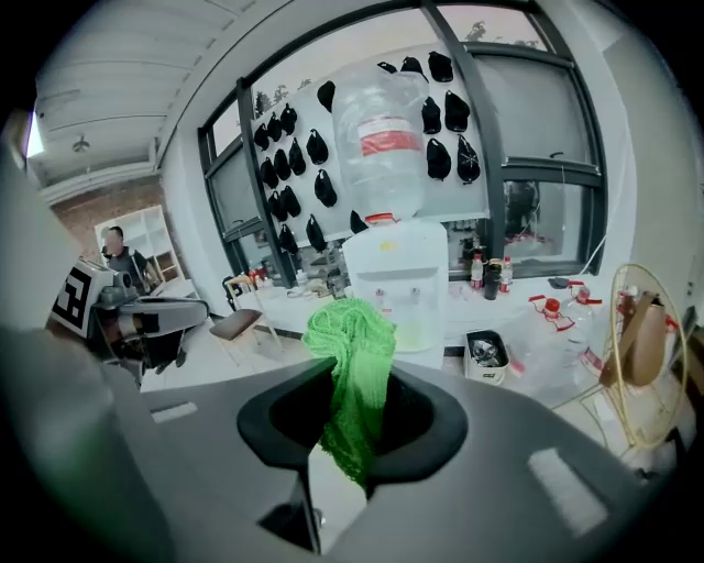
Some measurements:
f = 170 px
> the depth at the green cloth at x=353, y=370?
0.092m.
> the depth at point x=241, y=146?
1.099m.
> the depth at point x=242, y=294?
1.707m.
